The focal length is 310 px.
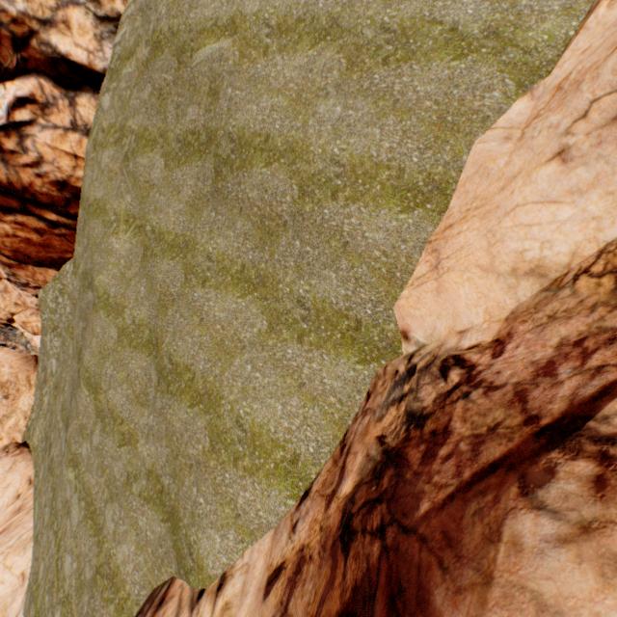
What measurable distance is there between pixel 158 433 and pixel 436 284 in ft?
26.9

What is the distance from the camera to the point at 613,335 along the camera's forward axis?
291cm

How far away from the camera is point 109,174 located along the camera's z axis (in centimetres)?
1284

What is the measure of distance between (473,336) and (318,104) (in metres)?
6.13

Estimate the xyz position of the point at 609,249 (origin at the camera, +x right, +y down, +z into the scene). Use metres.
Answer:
(3.63, -0.71, 3.71)

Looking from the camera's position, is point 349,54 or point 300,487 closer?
point 300,487

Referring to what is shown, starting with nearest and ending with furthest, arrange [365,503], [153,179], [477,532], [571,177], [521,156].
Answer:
[477,532] < [365,503] < [571,177] < [521,156] < [153,179]

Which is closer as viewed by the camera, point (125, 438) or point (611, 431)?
point (611, 431)

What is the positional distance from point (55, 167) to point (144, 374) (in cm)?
1460

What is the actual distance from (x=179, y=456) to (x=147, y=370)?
3265 millimetres

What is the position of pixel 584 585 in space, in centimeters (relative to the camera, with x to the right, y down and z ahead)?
(124, 125, 139)

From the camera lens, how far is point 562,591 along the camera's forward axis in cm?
141

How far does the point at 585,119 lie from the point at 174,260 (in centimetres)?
948

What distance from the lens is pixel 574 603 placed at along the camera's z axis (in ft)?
4.43

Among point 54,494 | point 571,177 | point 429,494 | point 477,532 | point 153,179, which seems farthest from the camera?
point 54,494

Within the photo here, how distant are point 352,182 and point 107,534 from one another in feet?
39.8

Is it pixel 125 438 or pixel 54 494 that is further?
pixel 54 494

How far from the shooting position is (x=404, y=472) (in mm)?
3537

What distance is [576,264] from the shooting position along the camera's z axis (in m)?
4.07

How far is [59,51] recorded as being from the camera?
1357 centimetres

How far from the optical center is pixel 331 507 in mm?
4738

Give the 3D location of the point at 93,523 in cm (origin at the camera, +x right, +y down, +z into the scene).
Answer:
(-703, 703, 1006)

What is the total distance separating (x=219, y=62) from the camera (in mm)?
8703
